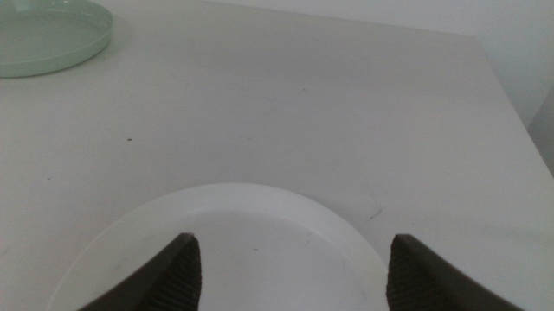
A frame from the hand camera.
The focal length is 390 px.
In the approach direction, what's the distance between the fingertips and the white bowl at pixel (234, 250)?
Around 11 cm forward.
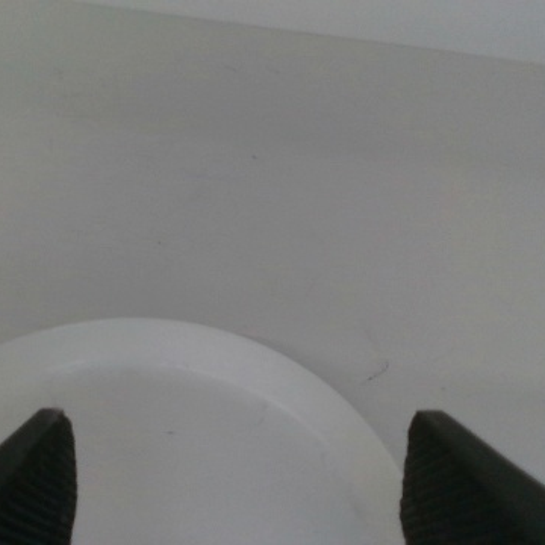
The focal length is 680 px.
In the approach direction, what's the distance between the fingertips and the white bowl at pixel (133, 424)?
Around 12 cm forward.
